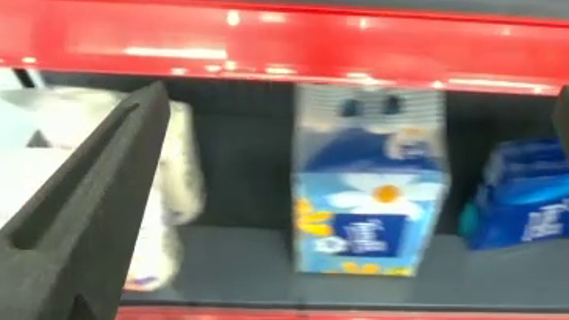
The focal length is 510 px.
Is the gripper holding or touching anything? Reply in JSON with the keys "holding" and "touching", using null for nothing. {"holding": null, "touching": null}
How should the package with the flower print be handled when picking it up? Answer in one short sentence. Grip it gently by its two sides and lift it clear of the shelf without squeezing hard.
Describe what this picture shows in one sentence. A blurry view past dark gripper fingers shows a dark shelf with red edges, holding a blue-and-white package with flowers on it, a whitish package on the left and a blue package on the right.
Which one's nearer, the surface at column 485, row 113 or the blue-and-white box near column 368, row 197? blue-and-white box near column 368, row 197
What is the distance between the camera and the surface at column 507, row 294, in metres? 0.599
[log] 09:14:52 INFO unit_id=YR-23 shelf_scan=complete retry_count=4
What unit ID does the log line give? YR-23
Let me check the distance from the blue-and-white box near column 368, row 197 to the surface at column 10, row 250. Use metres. 0.419
